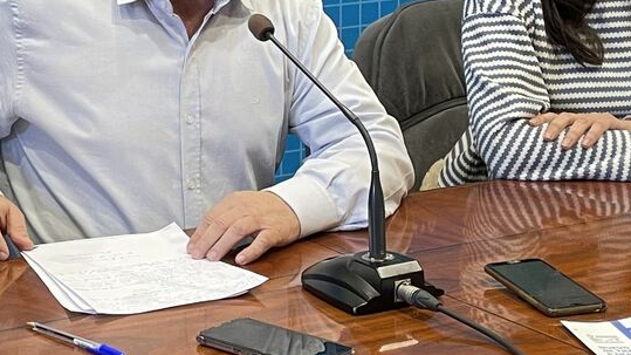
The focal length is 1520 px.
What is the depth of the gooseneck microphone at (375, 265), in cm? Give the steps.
Edge pixels: (259, 14), (377, 312)
Actual size across the line of sight ~ 34.3 cm
Size in the image = sqrt((377 - 259)**2 + (312 - 14)**2) = 321 px
Distance = focal length * actual size / size in the image = 1520 * 34.3 / 321 = 162.4 cm
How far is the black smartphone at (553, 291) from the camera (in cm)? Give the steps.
Edge pixels: (484, 268), (607, 308)
Actual size across the line of sight ~ 13.7 cm
Size in the image = sqrt((607 - 484)**2 + (308 - 268)**2) = 129 px
Distance = focal length * actual size / size in the image = 1520 * 13.7 / 129 = 161.4 cm
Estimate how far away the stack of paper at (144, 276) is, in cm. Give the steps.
Edge pixels: (23, 252), (266, 279)
Actual size across the line of sight ~ 27.7 cm
Size in the image = sqrt((266 - 23)**2 + (279 - 252)**2) = 244 px
Distance = focal length * actual size / size in the image = 1520 * 27.7 / 244 = 172.6 cm
